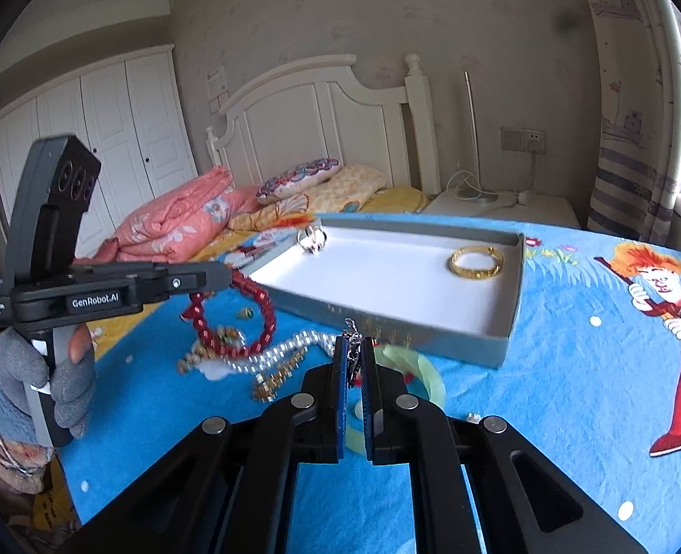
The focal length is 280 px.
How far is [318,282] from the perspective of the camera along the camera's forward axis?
0.324 meters

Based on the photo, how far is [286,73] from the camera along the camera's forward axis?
1092 mm

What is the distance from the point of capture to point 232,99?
4.462ft

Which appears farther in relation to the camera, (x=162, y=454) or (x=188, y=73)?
(x=188, y=73)

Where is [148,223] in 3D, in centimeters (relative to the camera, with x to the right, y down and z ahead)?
(-77.7, -21.7, 93.4)

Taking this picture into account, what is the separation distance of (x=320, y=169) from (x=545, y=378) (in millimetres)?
1037

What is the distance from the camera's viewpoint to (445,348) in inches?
7.31

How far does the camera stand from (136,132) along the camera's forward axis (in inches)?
60.13

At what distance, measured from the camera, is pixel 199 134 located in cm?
179.3

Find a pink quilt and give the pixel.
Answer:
(175, 222)

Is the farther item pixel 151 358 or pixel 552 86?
pixel 552 86

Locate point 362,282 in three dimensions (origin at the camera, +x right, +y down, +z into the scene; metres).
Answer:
(0.024, 0.006, 0.302)

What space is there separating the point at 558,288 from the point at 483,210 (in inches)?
24.71

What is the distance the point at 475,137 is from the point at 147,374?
1058 mm

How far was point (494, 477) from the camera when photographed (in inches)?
1.88

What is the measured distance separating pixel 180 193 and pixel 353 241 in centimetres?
99.4

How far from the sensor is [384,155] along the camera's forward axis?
1096 mm

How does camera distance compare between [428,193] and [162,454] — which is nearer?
[162,454]
